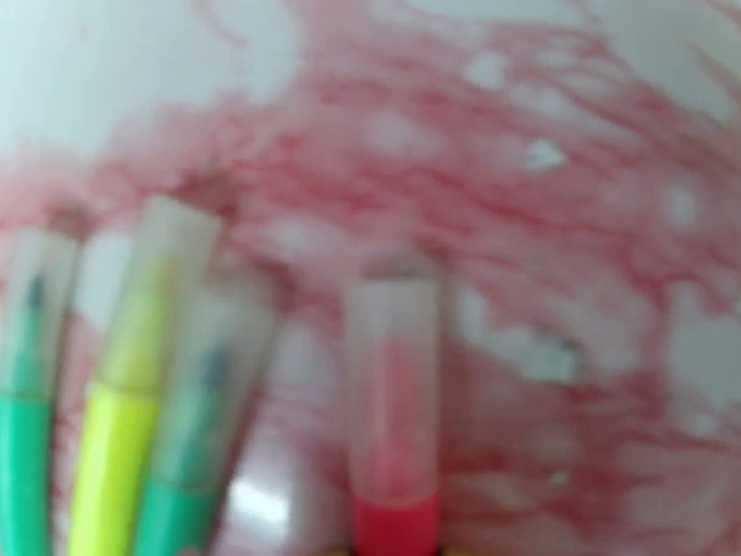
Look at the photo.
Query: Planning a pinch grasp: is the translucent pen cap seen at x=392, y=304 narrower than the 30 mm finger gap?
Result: yes
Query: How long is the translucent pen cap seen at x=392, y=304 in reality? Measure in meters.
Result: Roughly 0.042 m.
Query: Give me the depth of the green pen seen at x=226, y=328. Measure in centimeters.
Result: It's roughly 9.0 cm from the lens.
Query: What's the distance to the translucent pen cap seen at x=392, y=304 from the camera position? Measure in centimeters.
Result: I'd estimate 7.9 cm.
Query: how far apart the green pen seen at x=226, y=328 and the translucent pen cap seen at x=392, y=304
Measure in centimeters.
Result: I get 3.3 cm.
